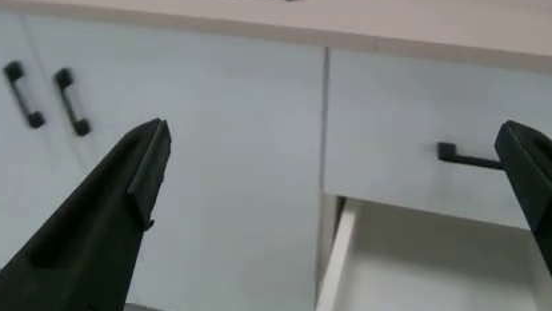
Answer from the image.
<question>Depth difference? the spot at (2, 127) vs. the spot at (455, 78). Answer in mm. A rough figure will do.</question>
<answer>About 272 mm.</answer>
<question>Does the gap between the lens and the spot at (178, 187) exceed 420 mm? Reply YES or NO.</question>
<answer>YES.</answer>
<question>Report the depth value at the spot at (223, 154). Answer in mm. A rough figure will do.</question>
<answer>About 599 mm.</answer>
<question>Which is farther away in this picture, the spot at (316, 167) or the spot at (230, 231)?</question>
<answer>The spot at (230, 231).</answer>
